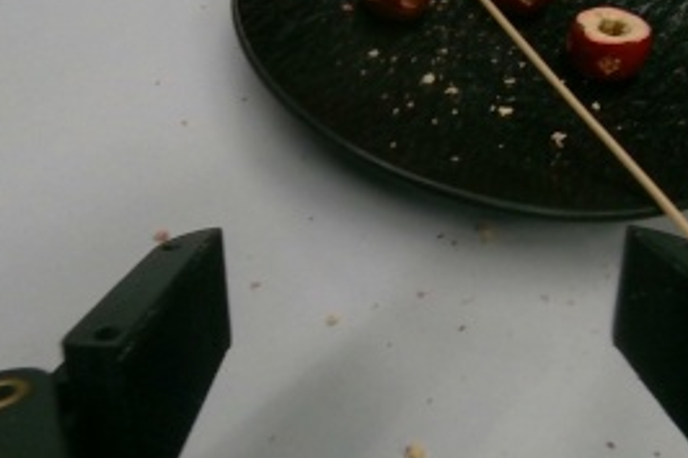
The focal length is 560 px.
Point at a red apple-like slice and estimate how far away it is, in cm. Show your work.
Location: (609, 37)
Endpoints: (567, 42), (650, 42)
Size in the image = 650 - 567 = 83 px
Physical size: about 2.8 cm
Distance from the camera = focal length * physical size / size in the image = 560 * 2.8 / 83 = 18.9 cm
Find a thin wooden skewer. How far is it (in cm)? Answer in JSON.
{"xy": [588, 117], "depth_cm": 19.5}
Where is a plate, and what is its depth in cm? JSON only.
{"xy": [422, 94], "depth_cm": 19.7}
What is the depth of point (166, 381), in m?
0.075
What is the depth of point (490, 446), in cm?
13.8
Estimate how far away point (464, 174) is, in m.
0.164
